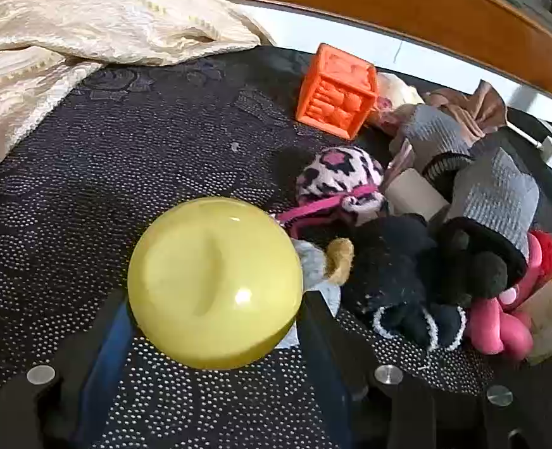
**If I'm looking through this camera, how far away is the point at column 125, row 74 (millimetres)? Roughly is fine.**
295

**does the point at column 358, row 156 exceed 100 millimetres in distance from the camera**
yep

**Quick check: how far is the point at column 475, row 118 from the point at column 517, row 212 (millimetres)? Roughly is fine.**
207

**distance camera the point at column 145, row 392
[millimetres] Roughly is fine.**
149

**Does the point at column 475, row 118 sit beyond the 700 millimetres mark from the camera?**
nope

